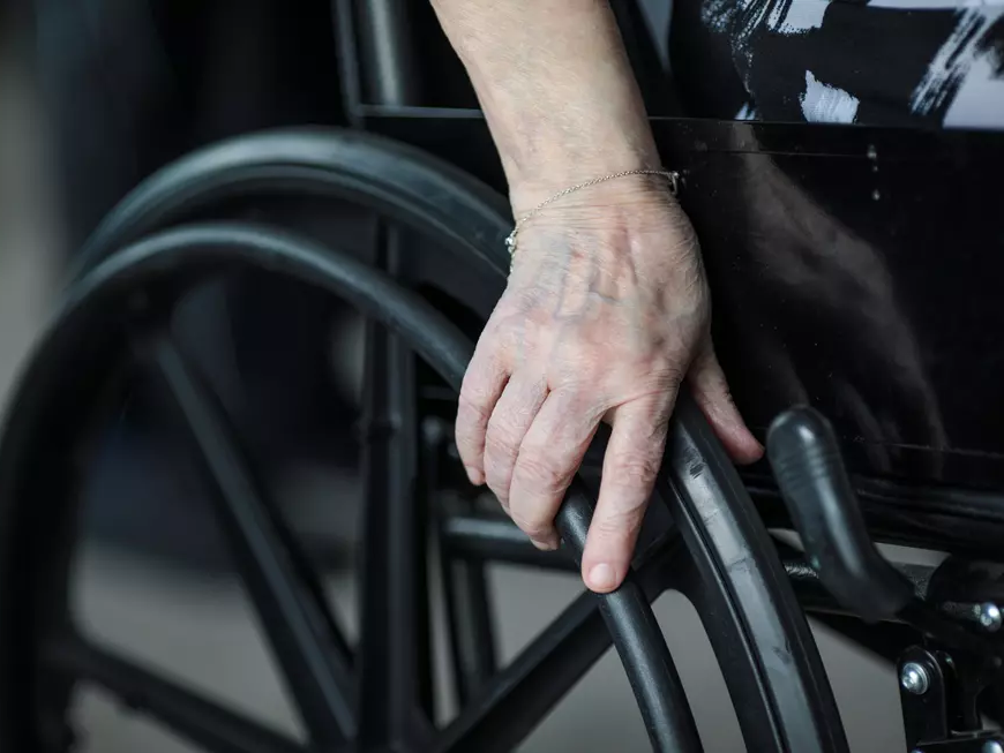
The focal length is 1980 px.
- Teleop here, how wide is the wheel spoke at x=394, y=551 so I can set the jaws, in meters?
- 0.026 meters
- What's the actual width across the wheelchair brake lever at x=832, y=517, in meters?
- 0.020 meters
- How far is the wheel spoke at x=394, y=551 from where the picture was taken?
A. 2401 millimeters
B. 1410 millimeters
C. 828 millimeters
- C. 828 millimeters
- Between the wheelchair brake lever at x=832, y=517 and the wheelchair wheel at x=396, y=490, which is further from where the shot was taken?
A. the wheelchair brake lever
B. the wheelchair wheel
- B. the wheelchair wheel
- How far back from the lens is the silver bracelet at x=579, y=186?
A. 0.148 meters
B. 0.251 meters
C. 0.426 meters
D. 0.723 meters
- D. 0.723 meters
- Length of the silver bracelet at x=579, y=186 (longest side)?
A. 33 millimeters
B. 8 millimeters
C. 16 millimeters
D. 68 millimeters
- D. 68 millimeters
